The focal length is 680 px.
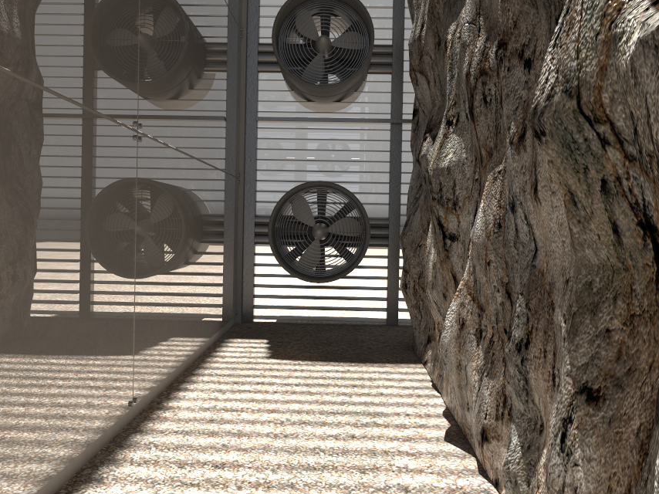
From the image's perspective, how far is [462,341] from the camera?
18.0 ft

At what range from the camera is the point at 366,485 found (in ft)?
15.3

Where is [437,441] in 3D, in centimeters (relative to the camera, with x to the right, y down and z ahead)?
(89, 159, 564)

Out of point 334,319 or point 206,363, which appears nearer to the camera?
point 206,363

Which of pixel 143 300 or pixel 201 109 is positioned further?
pixel 201 109

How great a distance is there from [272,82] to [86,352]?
323 inches

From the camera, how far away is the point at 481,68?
5.27m

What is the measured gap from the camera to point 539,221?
3.90 meters

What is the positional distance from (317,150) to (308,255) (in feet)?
6.44

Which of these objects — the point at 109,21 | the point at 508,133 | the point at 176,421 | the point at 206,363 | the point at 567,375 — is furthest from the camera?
the point at 206,363

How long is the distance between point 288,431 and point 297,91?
716 centimetres

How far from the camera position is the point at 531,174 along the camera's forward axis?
390 centimetres

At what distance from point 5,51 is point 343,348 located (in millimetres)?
6966

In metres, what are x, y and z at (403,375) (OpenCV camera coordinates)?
(0.88, 1.51, 8.10)

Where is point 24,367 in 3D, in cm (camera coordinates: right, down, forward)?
(-172, 68, 385)

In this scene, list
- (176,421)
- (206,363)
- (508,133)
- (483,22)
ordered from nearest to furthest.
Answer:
1. (508,133)
2. (483,22)
3. (176,421)
4. (206,363)

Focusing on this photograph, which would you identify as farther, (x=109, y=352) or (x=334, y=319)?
(x=334, y=319)

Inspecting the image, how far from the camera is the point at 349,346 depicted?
32.7 feet

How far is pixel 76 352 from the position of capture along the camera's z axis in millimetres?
4618

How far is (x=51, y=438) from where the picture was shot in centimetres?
425

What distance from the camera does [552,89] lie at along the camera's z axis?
9.57 ft

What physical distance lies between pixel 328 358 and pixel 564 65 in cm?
664

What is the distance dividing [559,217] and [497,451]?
1.92 m
